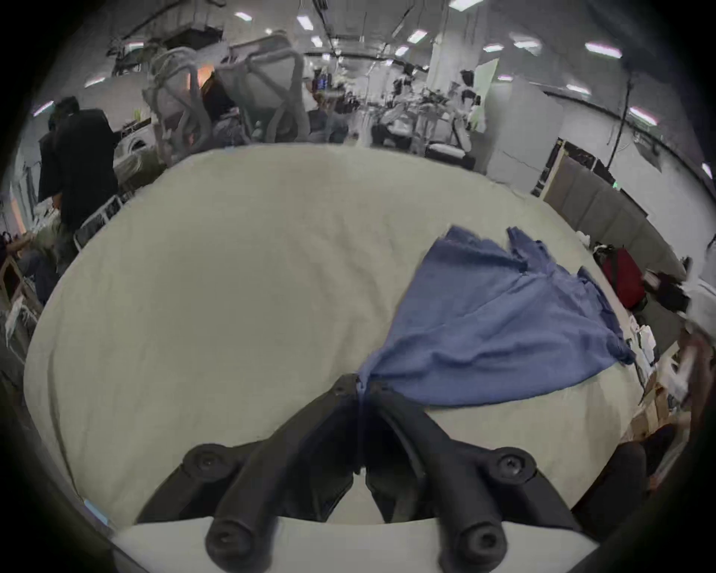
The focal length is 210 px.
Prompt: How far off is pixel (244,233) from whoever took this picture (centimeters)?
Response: Maybe 30.3 cm.

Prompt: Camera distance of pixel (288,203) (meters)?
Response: Its depth is about 0.379 m.

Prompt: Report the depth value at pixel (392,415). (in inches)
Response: Roughly 2.9 in from the viewpoint.

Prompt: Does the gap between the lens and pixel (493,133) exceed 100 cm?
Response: Yep

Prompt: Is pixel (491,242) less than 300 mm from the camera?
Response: Nope

